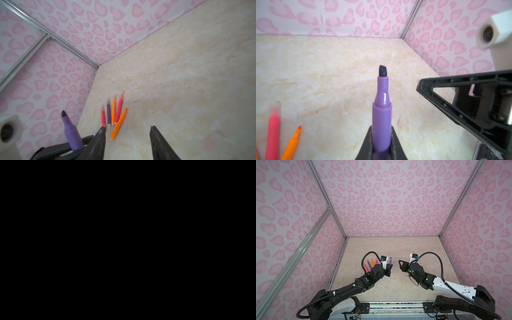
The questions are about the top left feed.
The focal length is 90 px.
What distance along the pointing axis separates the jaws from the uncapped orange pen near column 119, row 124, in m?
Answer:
0.174 meters.
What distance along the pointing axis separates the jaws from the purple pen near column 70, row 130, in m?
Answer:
0.019 meters.
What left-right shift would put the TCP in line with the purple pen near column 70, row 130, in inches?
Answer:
3.0 inches to the left.
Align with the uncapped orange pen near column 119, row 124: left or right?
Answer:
Left.
